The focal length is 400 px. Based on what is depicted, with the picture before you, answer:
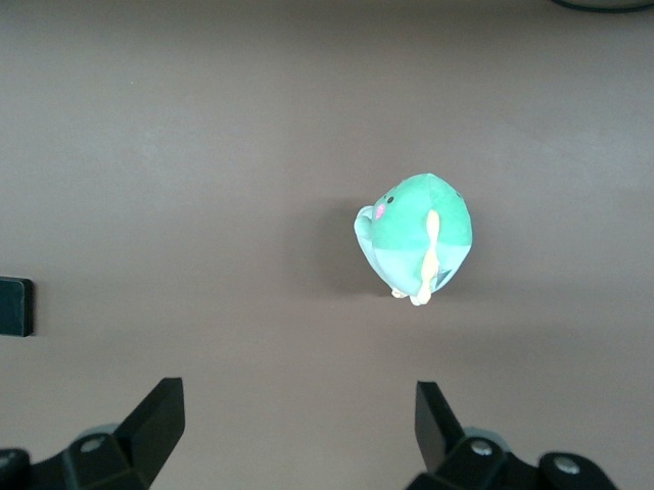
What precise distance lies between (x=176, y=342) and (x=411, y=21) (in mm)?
558

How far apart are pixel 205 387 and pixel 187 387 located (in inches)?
1.09

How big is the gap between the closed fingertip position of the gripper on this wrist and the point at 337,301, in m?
0.404

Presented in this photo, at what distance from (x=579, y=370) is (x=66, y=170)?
0.790m

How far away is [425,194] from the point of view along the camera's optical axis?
389mm

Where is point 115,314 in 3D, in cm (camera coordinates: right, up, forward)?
(-31.4, -10.0, 57.7)

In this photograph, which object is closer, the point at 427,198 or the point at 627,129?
the point at 427,198

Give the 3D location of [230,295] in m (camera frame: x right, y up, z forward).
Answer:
(-0.143, -0.071, 0.569)

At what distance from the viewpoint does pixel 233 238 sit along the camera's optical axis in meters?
0.561

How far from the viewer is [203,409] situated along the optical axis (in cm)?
58.7

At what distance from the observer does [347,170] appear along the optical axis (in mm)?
549

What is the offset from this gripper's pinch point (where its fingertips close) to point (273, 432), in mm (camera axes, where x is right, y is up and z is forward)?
(-73, -218, 424)

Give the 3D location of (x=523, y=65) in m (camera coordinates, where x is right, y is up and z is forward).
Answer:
(0.263, 0.245, 0.530)

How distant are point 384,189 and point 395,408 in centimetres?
32.0

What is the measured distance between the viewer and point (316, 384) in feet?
1.899

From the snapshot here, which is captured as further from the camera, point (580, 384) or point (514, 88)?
point (580, 384)

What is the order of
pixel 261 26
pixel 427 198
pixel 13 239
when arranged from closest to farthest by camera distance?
1. pixel 427 198
2. pixel 261 26
3. pixel 13 239

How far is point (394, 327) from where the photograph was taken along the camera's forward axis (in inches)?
22.35

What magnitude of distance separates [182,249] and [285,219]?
0.155m

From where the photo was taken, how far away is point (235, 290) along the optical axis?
1.865ft

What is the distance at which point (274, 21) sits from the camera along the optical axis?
1.745ft

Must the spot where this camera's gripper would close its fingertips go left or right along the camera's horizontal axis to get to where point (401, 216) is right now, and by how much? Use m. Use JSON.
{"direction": "right", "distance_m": 0.082}

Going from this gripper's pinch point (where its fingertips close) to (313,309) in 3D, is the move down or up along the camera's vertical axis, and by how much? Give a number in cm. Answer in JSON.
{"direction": "down", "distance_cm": 3.1}

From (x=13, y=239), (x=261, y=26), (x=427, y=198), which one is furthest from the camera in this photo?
(x=13, y=239)

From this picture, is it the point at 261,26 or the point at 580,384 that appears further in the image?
the point at 580,384

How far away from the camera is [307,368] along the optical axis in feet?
1.892

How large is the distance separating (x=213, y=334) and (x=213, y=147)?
26.8cm
